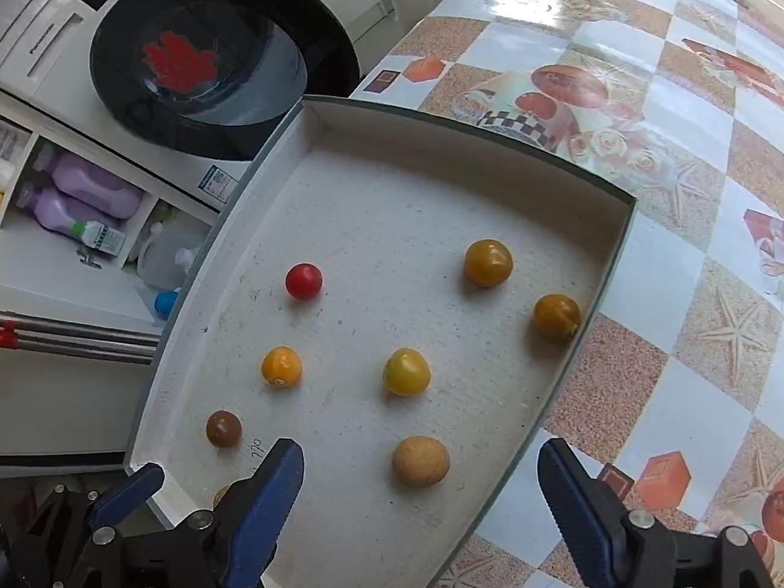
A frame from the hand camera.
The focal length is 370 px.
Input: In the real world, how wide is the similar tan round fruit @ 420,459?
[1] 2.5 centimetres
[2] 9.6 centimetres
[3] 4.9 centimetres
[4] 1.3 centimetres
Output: [1] 2.5 centimetres
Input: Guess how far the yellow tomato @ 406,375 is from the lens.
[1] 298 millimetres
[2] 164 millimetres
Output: [2] 164 millimetres
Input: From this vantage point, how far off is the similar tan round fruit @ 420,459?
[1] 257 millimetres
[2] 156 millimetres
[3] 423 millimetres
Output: [2] 156 millimetres
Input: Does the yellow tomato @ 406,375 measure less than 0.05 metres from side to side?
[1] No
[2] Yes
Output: [2] Yes
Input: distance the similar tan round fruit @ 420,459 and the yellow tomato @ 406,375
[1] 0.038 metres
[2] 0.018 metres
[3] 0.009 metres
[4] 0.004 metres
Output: [1] 0.038 metres
